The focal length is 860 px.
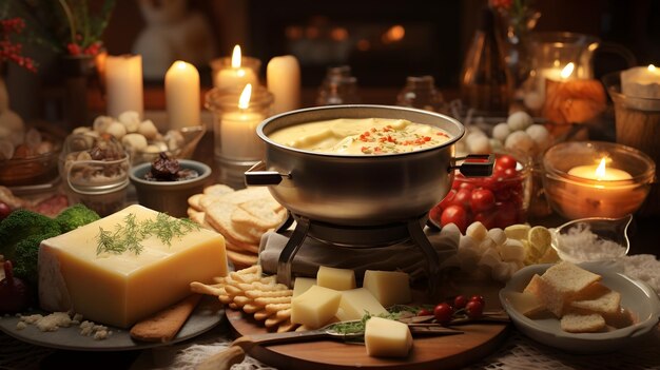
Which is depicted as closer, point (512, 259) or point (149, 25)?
point (512, 259)

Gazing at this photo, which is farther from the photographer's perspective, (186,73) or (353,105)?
(186,73)

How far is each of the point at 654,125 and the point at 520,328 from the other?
852 mm

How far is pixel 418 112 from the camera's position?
75.8 inches

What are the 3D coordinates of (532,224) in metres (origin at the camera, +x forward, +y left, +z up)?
(2.16, -0.51, -0.10)

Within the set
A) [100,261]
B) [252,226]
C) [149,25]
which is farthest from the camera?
[149,25]

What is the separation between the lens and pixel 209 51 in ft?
15.5

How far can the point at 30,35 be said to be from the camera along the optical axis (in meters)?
2.61

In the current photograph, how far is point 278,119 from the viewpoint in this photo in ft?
6.15

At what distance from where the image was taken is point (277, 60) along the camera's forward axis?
2656mm

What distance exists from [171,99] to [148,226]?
95 centimetres

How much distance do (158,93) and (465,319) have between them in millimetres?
2536

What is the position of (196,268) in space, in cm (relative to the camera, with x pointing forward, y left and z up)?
(173, 27, -17)

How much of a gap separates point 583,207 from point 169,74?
129cm

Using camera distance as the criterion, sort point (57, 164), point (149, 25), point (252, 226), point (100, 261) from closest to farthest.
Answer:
point (100, 261) < point (252, 226) < point (57, 164) < point (149, 25)

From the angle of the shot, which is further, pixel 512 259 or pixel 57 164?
pixel 57 164

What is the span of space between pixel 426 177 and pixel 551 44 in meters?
1.22

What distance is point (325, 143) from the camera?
1.83 m

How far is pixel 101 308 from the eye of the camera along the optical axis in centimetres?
162

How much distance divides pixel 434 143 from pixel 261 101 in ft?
2.57

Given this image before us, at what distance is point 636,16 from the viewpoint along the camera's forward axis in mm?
3924

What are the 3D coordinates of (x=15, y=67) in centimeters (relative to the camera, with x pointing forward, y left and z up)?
(310, 114, 42)

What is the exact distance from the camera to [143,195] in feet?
7.02
